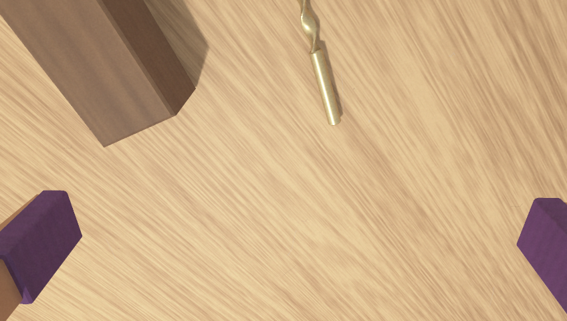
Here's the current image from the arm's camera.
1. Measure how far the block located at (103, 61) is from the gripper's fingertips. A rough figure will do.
About 11 cm
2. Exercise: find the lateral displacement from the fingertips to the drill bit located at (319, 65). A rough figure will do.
1 cm right
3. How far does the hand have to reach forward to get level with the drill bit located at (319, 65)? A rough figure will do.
About 11 cm
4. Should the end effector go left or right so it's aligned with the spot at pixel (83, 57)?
Left
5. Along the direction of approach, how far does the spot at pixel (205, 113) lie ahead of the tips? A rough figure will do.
About 12 cm
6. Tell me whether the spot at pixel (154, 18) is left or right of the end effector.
Left
